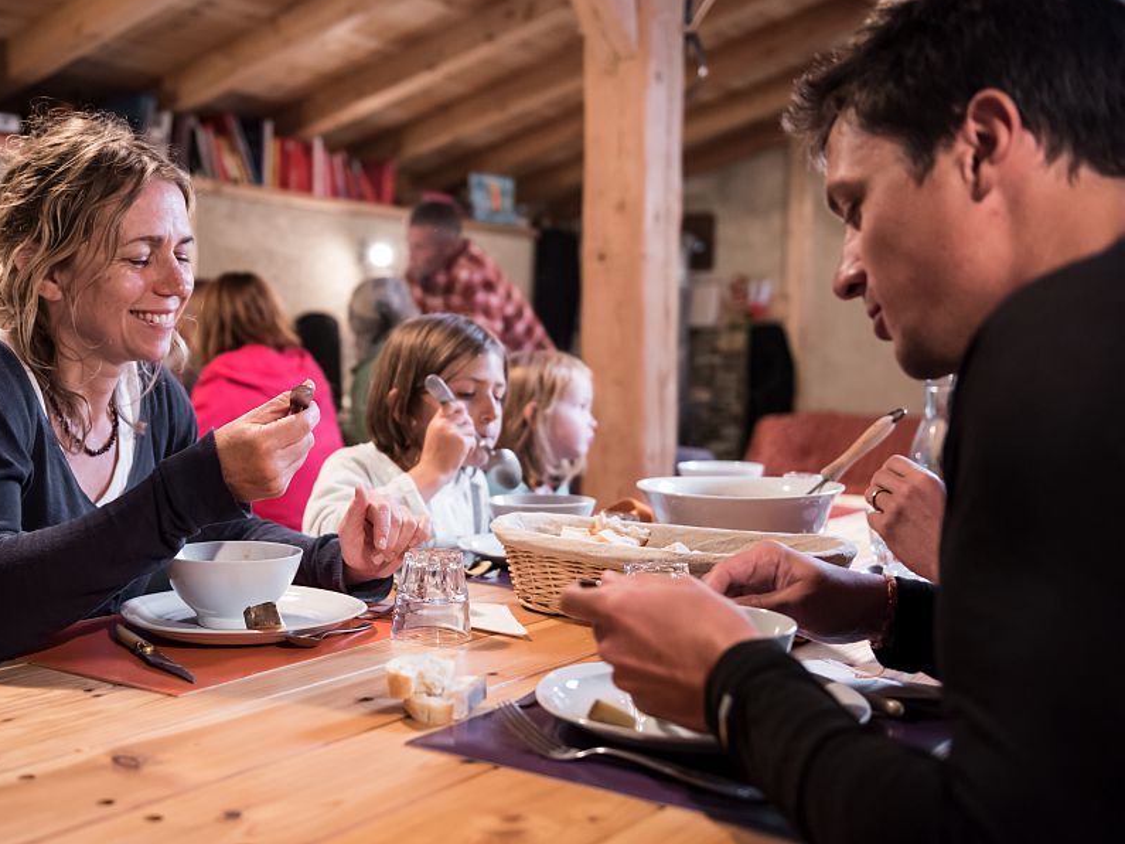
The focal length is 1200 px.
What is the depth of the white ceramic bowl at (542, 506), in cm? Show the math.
Edge pixels: (491, 505), (595, 504)
Actual size ≈ 17.4 cm
Apparent size = √((595 − 491)² + (505 − 504)²) = 104 px
Depth = focal length × actual size / apparent size = 1200 × 17.4 / 104 = 200.8 cm
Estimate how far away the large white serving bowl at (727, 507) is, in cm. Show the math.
Edge pixels: (637, 487), (844, 488)
Actual size ≈ 31.2 cm
Apparent size = √((844 − 637)² + (488 − 487)²) = 207 px
Depth = focal length × actual size / apparent size = 1200 × 31.2 / 207 = 180.9 cm
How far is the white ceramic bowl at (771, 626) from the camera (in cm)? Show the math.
Edge pixels: (739, 608), (795, 639)
Actual size ≈ 6.2 cm
Apparent size = √((795 − 739)² + (639 − 608)²) = 64 px
Depth = focal length × actual size / apparent size = 1200 × 6.2 / 64 = 116.2 cm
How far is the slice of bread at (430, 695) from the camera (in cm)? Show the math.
Edge pixels: (388, 690), (486, 690)
Actual size ≈ 8.9 cm
Apparent size = 486 − 388 = 98 px
Depth = focal length × actual size / apparent size = 1200 × 8.9 / 98 = 109.0 cm
